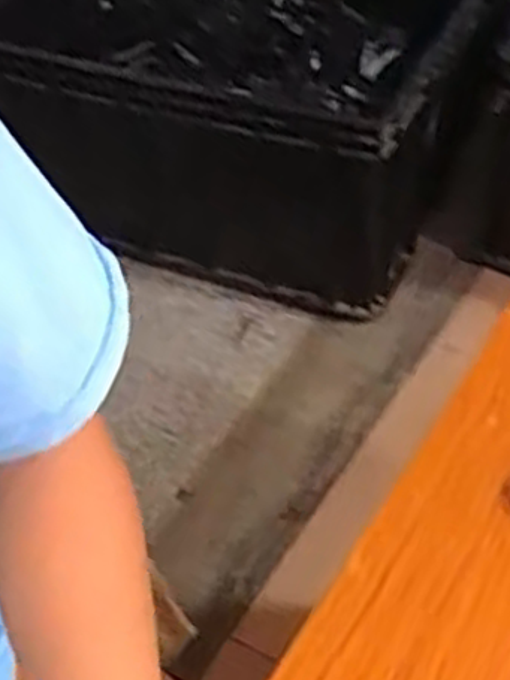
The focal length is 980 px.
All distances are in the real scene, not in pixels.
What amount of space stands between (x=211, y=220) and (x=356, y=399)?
15.29 inches

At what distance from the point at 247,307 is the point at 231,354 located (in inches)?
3.64

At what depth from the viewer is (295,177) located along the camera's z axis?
4.669ft

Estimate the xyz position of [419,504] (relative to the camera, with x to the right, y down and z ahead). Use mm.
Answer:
(75, 74, 437)

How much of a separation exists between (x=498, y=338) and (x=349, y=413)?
2.600 ft

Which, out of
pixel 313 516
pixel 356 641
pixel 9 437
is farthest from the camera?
pixel 313 516

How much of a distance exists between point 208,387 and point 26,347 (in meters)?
1.03

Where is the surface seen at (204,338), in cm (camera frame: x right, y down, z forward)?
(-7.5, 0.1, 148.5)

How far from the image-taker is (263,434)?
1.35m

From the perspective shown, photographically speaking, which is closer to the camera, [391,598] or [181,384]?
[391,598]

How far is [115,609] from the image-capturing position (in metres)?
0.36

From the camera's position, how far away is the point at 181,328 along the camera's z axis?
1.50 metres

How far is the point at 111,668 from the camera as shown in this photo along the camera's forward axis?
350 mm

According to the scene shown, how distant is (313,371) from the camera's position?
1.38 meters

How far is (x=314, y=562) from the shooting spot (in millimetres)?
1150

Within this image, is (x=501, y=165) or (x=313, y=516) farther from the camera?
(x=501, y=165)

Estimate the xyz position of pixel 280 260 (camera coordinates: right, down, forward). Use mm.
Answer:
(39, -113, 1490)

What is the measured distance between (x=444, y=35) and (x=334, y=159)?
0.35 m

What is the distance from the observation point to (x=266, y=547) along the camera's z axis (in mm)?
1184

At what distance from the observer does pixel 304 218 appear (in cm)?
144.3

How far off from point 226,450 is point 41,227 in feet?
3.37

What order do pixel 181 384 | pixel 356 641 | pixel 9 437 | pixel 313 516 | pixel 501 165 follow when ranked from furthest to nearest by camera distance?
pixel 501 165 > pixel 181 384 > pixel 313 516 > pixel 356 641 > pixel 9 437
